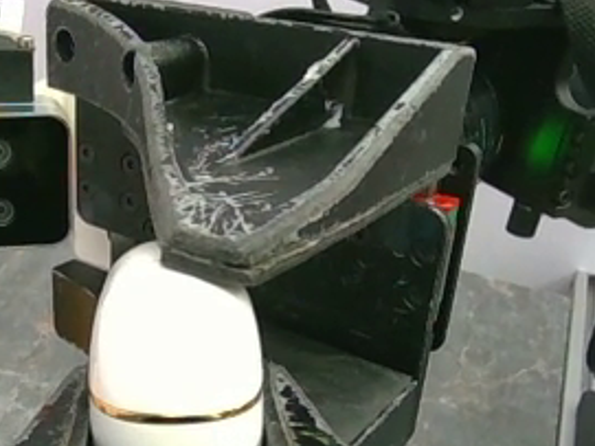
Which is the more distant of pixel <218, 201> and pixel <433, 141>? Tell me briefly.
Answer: Pixel <433, 141>, by depth.
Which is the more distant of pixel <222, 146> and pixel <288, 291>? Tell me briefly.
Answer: Pixel <288, 291>, by depth.
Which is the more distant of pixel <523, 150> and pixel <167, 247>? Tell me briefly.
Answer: Pixel <523, 150>, by depth.
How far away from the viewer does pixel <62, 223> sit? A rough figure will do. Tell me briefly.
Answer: Pixel <62, 223> sits about 25 centimetres away.
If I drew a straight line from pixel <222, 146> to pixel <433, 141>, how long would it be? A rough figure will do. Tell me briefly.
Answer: Looks like 4 centimetres.
